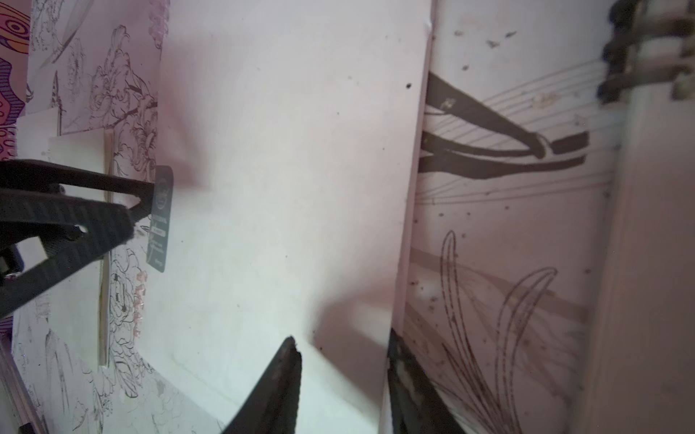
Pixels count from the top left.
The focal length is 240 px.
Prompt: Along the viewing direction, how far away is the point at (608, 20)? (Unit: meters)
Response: 0.071 m

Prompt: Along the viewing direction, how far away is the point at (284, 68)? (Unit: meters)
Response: 0.115 m

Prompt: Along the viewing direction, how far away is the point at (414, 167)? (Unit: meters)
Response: 0.096 m

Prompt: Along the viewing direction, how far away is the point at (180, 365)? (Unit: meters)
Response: 0.167 m

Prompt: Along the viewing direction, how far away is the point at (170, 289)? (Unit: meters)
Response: 0.168 m

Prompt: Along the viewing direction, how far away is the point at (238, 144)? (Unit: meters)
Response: 0.130 m

